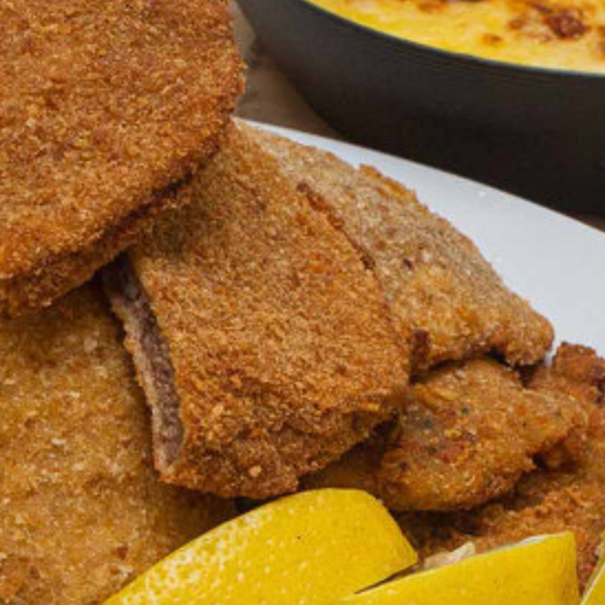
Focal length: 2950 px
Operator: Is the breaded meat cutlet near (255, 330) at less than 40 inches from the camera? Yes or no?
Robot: Yes.
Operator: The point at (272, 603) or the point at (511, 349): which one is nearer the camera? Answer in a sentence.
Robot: Between the point at (272, 603) and the point at (511, 349), the one closer to the camera is the point at (272, 603).
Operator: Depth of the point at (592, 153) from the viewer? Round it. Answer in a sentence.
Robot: Judging by eye, the point at (592, 153) is 24 inches from the camera.
